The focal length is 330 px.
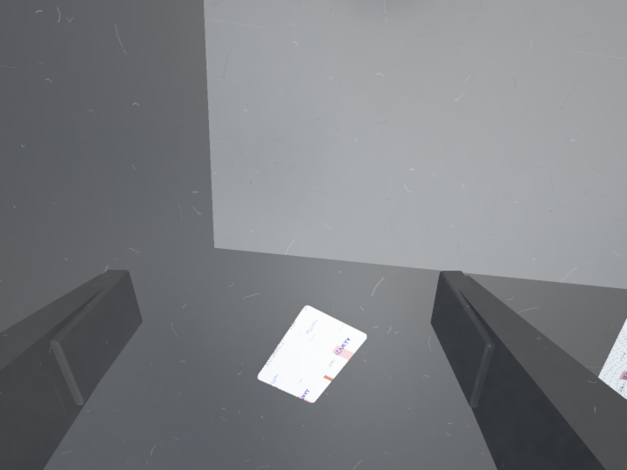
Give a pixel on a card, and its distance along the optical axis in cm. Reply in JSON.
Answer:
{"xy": [311, 354], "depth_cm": 26.3}

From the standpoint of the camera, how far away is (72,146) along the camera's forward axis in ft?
0.68

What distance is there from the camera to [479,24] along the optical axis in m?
0.17

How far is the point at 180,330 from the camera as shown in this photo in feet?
0.86

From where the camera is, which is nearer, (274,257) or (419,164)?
(419,164)

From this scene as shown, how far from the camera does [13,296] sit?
0.26 meters

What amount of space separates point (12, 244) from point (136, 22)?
0.593 ft

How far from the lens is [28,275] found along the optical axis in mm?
249

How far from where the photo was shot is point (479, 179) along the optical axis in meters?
0.20

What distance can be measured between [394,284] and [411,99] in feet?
0.39

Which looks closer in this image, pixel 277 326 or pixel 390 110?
pixel 390 110

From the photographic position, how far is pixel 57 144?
0.21 metres

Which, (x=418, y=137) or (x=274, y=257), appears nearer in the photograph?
(x=418, y=137)

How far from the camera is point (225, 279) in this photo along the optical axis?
0.788 feet

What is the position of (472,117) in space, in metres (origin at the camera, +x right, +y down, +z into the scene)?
(0.089, -0.066, 0.187)

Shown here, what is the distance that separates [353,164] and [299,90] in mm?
52

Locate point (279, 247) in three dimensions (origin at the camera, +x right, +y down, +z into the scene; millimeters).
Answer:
(-23, 9, 227)

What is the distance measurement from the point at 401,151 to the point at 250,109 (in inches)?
3.58
